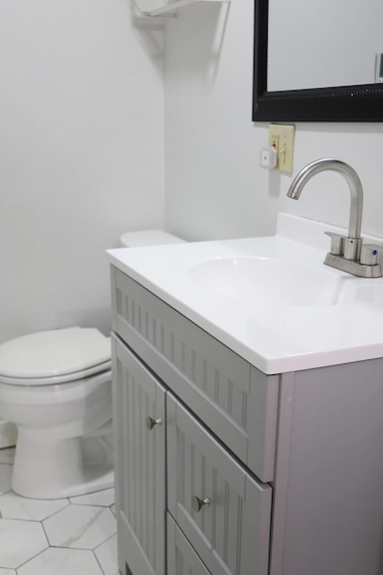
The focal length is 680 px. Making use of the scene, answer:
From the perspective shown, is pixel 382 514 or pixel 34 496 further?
pixel 34 496

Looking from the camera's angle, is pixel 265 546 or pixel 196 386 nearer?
pixel 265 546

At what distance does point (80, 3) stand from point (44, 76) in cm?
26

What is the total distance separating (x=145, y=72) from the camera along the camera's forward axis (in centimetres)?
242

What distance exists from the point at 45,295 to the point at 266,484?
1623mm

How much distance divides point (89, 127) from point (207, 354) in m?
1.48

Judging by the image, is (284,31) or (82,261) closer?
(284,31)

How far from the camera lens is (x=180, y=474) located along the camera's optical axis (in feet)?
4.16

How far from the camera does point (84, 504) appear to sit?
2113mm

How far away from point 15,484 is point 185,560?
40.7 inches

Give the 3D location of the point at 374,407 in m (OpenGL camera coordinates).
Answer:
(0.27, -0.18, -1.01)

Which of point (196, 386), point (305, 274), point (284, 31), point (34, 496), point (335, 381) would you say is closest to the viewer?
point (335, 381)

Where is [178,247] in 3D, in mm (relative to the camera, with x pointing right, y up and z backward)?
(-29, 91, -1571)

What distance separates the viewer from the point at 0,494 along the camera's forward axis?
2154 mm

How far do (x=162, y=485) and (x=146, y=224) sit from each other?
134cm

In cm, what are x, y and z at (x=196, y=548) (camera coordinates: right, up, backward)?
(1, -48, -123)

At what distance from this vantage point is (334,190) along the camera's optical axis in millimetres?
1548

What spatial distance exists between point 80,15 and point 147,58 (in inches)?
10.6

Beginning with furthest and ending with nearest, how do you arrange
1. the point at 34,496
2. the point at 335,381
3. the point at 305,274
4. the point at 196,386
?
the point at 34,496, the point at 305,274, the point at 196,386, the point at 335,381

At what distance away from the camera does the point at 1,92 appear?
2233 millimetres

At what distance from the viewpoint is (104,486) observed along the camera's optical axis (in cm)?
221

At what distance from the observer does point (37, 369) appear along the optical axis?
1.99 meters

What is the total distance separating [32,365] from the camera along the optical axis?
2.02 meters
